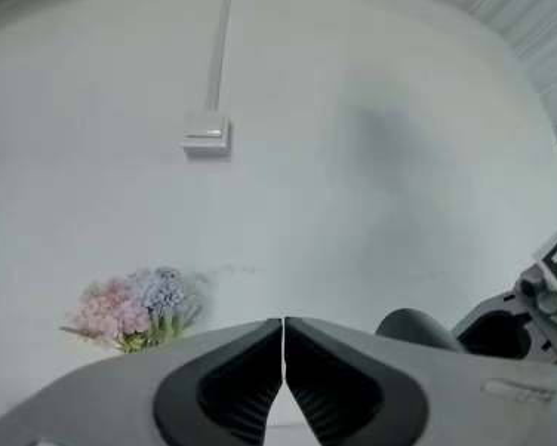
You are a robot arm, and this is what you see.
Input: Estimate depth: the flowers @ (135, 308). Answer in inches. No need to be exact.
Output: Depth: 9 inches.
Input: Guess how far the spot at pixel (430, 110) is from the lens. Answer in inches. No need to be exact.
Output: The camera is 22 inches from the spot at pixel (430, 110).
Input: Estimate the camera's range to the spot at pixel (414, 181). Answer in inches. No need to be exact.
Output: That's 19 inches.
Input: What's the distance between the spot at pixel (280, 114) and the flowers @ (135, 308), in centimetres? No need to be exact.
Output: roughly 46 centimetres
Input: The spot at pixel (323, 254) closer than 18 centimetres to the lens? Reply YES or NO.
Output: NO.
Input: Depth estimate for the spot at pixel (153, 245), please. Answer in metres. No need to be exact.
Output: Maybe 0.40 metres.
